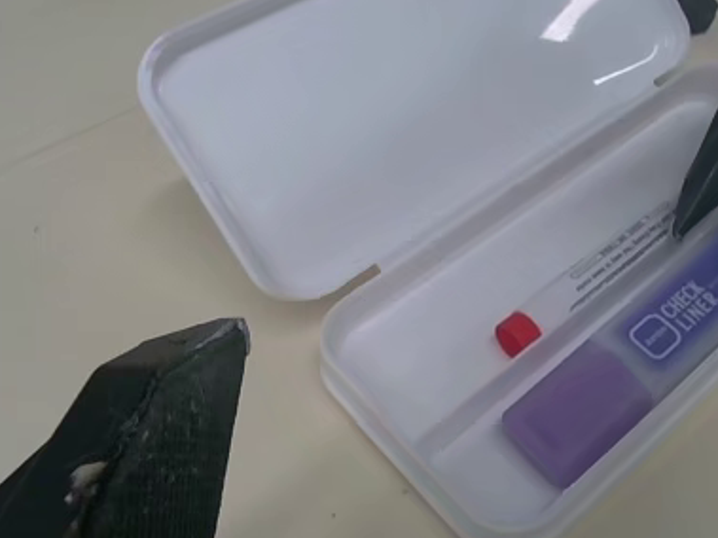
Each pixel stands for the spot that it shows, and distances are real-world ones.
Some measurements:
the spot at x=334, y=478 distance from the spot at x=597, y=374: 8 centimetres
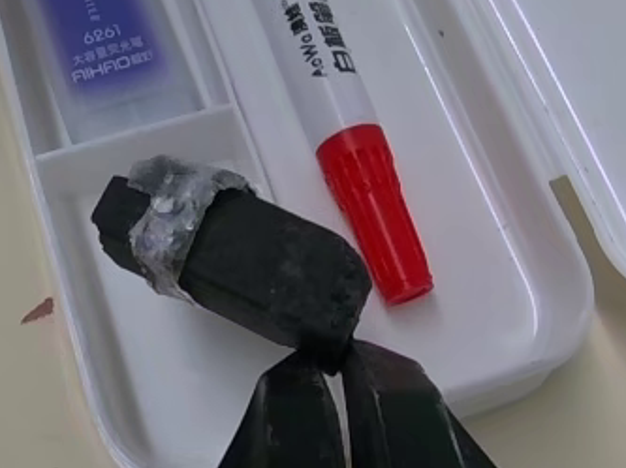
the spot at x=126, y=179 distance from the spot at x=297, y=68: 6 centimetres
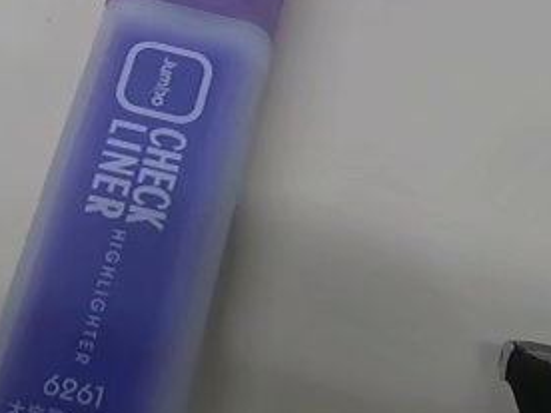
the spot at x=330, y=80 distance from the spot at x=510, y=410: 5 centimetres
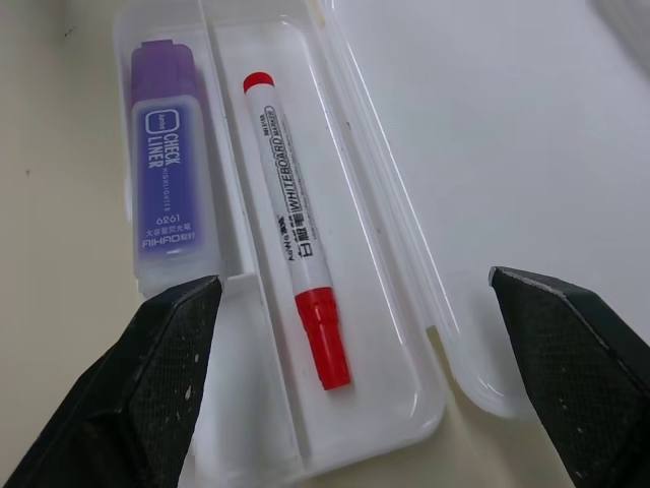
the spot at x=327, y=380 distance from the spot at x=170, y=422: 7 centimetres
